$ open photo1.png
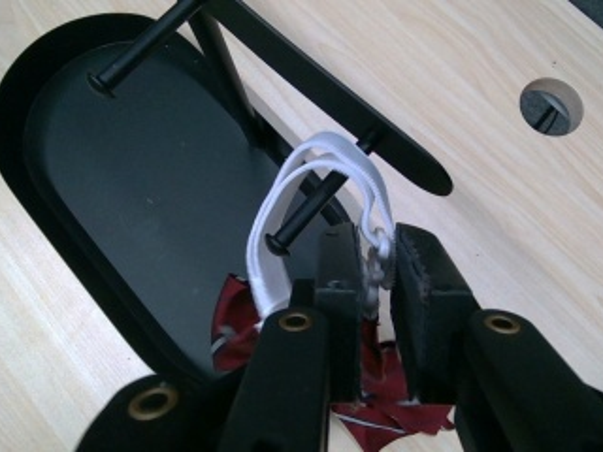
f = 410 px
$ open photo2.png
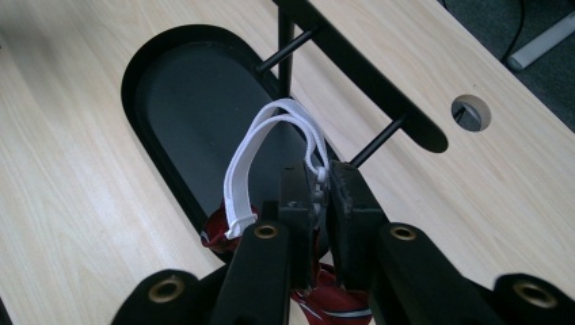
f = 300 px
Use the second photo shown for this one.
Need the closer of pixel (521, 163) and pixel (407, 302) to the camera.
Pixel (407, 302)

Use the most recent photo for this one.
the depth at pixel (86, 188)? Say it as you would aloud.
Three hundred nine millimetres

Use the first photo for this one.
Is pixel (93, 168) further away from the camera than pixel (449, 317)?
Yes

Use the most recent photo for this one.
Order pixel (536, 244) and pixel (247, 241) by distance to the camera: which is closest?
Pixel (247, 241)

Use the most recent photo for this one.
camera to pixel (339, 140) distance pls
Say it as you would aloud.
Three hundred thirty-six millimetres

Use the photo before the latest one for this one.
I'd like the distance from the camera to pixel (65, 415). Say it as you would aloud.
Two hundred seventy-four millimetres

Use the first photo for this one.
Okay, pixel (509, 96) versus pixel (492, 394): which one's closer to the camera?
Pixel (492, 394)

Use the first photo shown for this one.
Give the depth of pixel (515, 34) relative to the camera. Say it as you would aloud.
Three hundred thirteen millimetres

